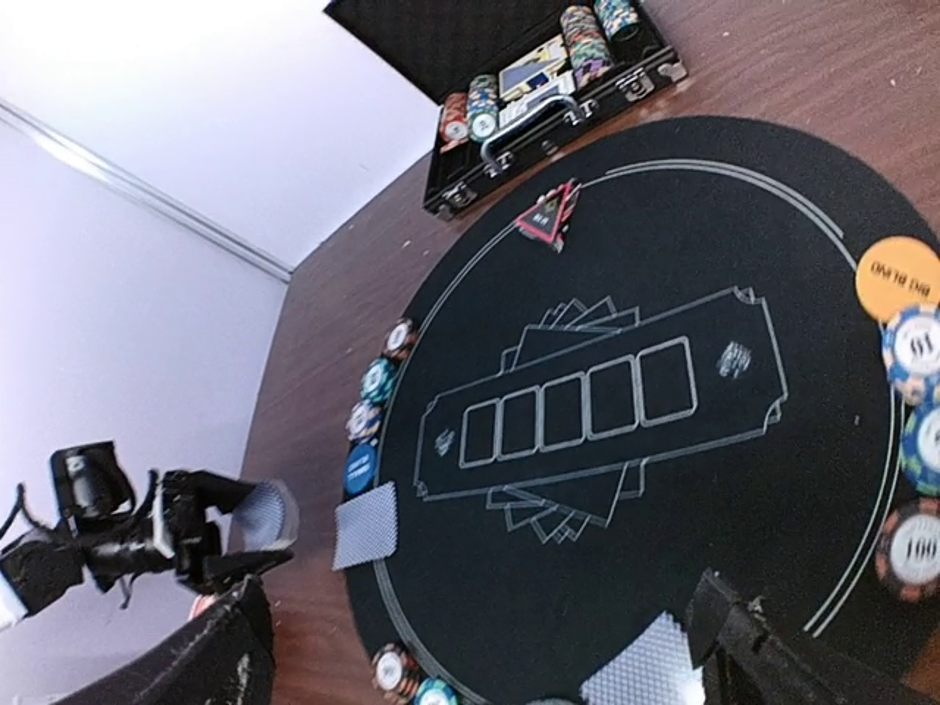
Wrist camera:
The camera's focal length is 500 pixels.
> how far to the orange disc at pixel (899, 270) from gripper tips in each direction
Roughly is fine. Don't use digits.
Twenty-one centimetres right; five centimetres up; twelve centimetres forward
